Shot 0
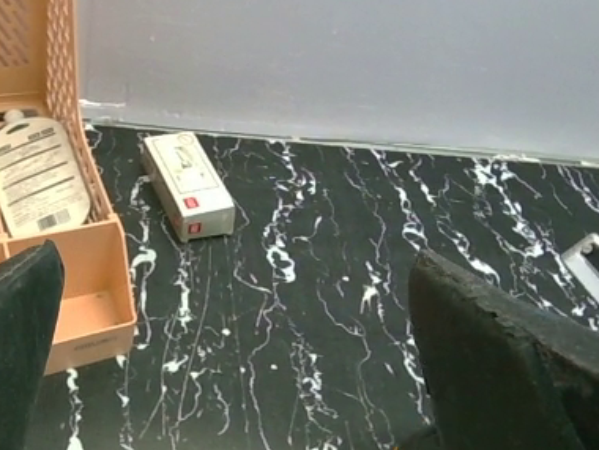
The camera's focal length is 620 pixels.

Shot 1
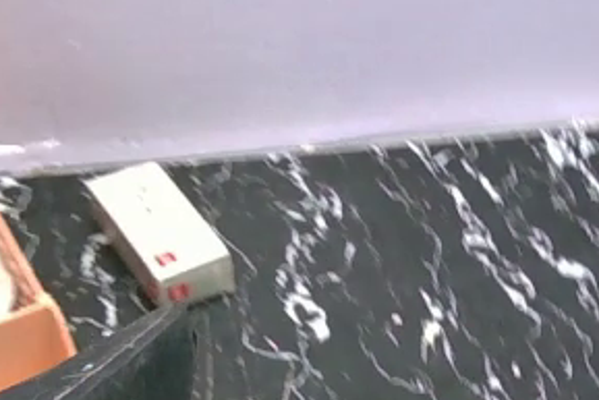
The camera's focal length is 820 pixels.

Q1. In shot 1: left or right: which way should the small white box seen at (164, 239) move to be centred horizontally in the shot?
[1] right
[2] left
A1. 1

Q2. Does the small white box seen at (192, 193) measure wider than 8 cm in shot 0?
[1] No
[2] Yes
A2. 1

